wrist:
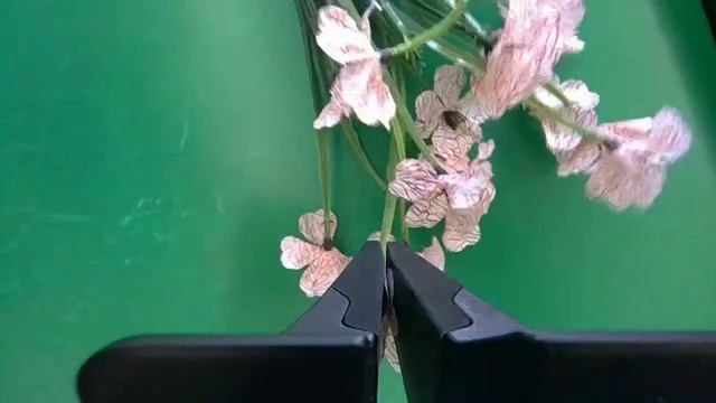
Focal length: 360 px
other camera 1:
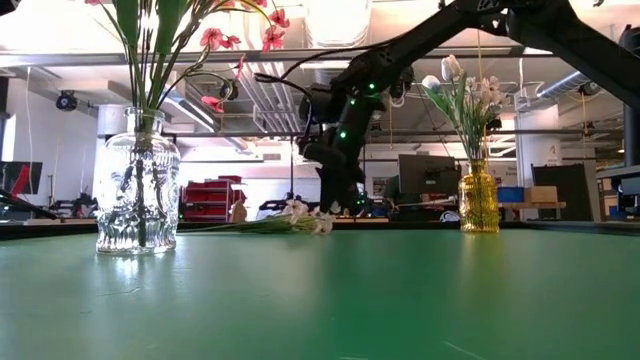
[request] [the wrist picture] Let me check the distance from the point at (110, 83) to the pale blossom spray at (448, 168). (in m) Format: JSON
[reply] {"answer_m": 0.142}
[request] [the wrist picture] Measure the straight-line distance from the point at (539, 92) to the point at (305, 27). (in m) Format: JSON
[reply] {"answer_m": 0.093}
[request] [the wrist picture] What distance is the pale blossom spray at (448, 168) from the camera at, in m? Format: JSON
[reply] {"answer_m": 0.130}
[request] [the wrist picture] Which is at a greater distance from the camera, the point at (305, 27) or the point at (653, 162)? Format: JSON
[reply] {"answer": "point at (305, 27)"}
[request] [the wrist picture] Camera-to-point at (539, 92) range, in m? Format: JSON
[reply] {"answer_m": 0.127}
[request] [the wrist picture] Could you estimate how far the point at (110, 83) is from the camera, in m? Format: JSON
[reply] {"answer_m": 0.151}
